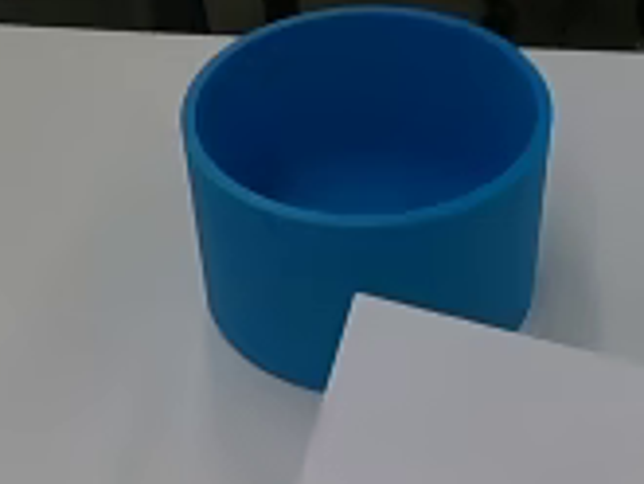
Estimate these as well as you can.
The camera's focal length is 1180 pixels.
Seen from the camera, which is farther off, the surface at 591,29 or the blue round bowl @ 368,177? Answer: The surface at 591,29.
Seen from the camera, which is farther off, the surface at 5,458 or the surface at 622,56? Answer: The surface at 622,56.
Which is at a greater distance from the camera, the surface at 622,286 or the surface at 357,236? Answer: The surface at 622,286.
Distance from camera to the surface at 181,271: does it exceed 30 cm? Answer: Yep.
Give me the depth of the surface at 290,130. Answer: 61.5 cm.
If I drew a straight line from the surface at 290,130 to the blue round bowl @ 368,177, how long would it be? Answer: 5.3 cm.
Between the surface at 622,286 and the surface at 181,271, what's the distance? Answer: 22.0 cm.
